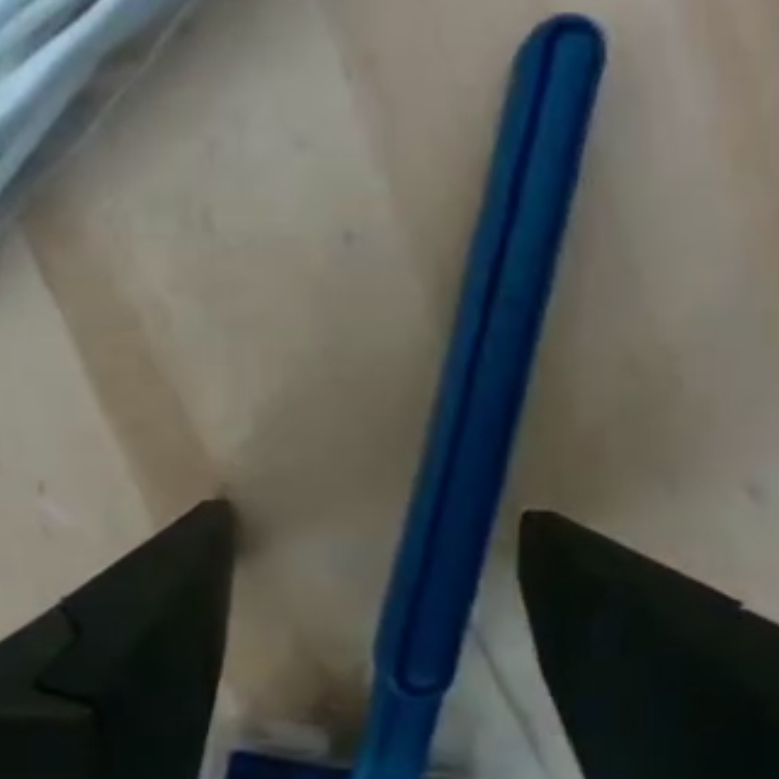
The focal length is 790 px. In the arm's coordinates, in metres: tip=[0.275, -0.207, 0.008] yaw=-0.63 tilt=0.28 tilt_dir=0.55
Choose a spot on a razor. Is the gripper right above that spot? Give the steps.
Razor: at (479, 374)
Going straight down, the gripper lands at: (377, 539)
Offset right in the picture ≈ 0.010 m
Offset up in the picture ≈ 0.023 m
Picture right, in the arm's axes = (cos(yaw), sin(yaw)) = (cos(-0.63), sin(-0.63)) = (0.808, -0.589)
Picture up, in the arm's axes = (-sin(yaw), cos(yaw)) = (0.589, 0.808)
Move = offset right × picture right + offset up × picture up = 0.010 × (0.808, -0.589) + 0.023 × (0.589, 0.808) = (0.022, 0.013) m
New position = tip + move = (0.275, -0.207) + (0.022, 0.013) = (0.297, -0.194) m
Distance to move = √(0.022² + 0.013²) = 0.026 m
Lined up (within 0.02 m)? 0.026 ≥ 0.02, so no
